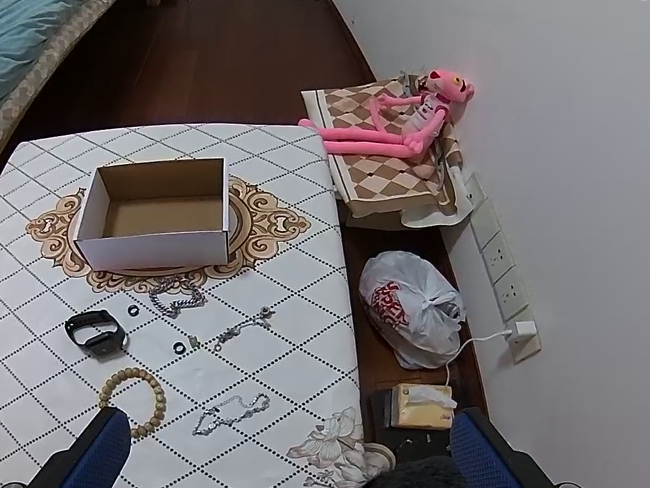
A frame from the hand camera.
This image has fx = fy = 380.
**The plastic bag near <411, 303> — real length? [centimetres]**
30.6

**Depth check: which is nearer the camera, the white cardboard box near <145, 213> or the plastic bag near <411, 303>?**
white cardboard box

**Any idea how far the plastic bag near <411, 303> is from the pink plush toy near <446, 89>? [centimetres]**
51.9

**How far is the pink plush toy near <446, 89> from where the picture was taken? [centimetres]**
75.6

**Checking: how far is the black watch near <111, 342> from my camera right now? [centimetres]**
38.2

